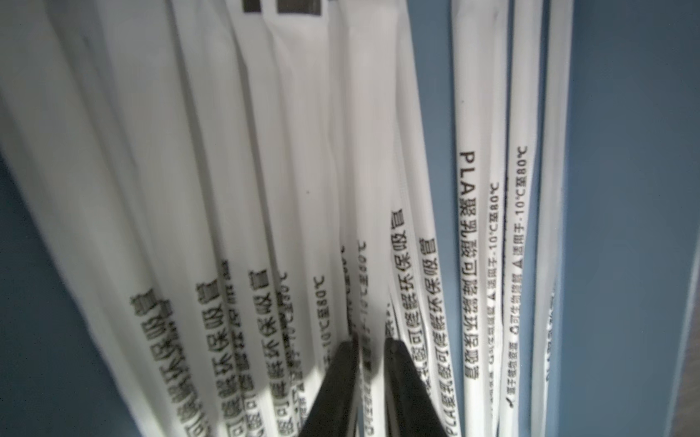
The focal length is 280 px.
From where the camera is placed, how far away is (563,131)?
0.296 ft

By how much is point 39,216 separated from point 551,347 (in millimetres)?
175

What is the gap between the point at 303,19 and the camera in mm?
67

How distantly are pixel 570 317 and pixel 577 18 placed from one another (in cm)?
10.4

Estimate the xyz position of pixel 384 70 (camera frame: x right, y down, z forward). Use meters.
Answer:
(0.009, -0.037, 0.073)

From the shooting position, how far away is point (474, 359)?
111 millimetres

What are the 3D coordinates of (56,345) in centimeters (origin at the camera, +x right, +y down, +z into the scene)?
(-7.0, 2.8, 7.3)

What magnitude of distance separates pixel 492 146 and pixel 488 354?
0.257 feet

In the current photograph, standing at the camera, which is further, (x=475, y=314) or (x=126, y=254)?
(x=475, y=314)

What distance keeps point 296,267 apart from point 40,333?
0.192 feet

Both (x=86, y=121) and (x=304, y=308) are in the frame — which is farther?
(x=304, y=308)

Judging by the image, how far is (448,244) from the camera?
9.8 cm

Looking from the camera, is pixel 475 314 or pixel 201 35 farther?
pixel 475 314

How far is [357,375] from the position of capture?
0.284 ft

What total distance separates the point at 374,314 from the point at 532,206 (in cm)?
6.9

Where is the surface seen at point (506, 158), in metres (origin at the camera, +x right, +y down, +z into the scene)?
(0.054, -0.019, 0.092)

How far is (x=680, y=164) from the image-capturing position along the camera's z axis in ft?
0.232

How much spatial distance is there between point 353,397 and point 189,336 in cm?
4.8

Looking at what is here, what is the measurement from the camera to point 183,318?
81 mm

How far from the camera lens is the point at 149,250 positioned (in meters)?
0.076

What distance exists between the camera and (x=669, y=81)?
0.222ft
